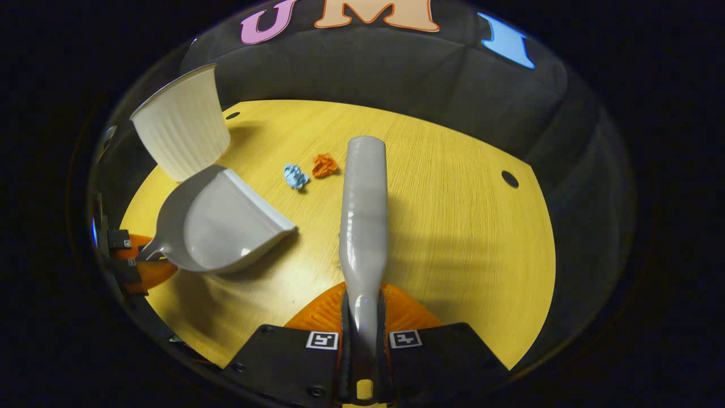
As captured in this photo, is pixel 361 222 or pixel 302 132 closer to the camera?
pixel 361 222

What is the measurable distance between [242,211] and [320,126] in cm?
23.7

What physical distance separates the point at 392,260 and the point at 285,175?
180 millimetres

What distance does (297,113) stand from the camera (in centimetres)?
35.9

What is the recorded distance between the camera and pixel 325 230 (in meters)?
0.207

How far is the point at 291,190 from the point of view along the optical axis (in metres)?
0.235

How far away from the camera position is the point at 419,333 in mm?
67

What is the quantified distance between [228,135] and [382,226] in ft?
1.283

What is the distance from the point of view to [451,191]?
0.810 ft

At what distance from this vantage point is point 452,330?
64 millimetres

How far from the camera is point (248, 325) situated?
0.144 metres

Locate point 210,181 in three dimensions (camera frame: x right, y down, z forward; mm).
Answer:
(-257, -80, 244)

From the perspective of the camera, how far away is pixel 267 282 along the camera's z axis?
172 mm

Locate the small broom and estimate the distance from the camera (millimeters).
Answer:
(363, 209), 122 millimeters

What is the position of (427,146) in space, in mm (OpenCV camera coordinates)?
(131, -158, 303)

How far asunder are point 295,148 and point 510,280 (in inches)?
15.81

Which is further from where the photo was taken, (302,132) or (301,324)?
(302,132)

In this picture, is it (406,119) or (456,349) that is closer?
(456,349)
